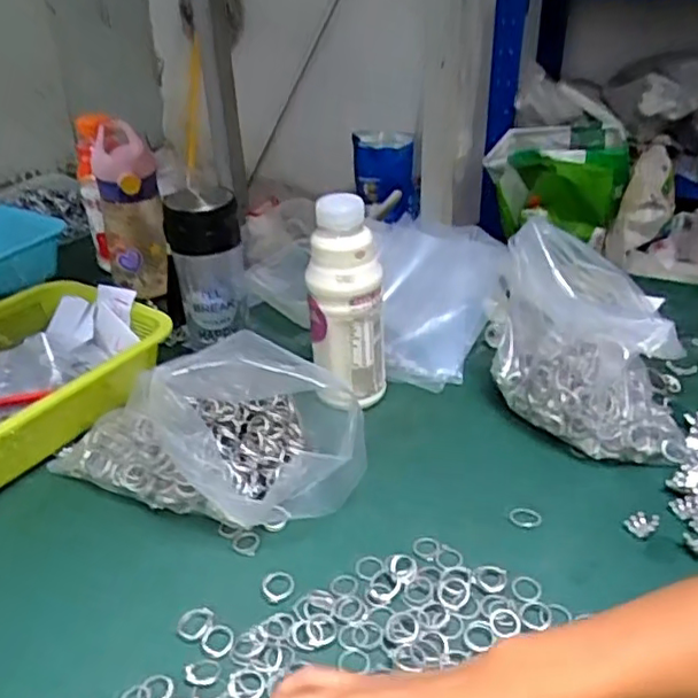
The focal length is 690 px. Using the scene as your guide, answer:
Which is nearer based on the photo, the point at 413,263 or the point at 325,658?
the point at 325,658

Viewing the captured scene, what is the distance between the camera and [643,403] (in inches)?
23.21

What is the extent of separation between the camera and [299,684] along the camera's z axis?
1.201ft

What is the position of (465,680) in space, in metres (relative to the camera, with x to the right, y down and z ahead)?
(0.058, 0.166, 0.346)

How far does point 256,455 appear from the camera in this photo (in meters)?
0.566

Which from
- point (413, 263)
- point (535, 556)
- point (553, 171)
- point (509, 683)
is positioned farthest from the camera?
point (553, 171)

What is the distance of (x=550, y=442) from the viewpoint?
1.951ft

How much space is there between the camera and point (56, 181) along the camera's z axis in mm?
1251

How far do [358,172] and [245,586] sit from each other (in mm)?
2025

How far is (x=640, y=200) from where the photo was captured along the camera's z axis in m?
1.543

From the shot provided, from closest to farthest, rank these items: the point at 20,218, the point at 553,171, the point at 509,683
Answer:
the point at 509,683
the point at 20,218
the point at 553,171

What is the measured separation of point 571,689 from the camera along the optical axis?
33.4 cm

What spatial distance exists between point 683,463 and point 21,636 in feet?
1.670

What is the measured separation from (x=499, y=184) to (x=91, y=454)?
1.456 metres

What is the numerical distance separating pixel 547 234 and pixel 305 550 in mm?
343

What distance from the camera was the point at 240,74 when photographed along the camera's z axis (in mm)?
1978

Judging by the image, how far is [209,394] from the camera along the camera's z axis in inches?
23.84

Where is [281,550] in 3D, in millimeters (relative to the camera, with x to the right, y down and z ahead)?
(-49, 146, 501)

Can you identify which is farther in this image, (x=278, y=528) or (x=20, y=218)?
(x=20, y=218)

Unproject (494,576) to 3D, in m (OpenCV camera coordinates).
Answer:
(0.100, 0.157, 0.477)

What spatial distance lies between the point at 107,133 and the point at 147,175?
0.353ft

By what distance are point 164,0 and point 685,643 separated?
2.240 m

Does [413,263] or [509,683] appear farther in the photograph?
[413,263]
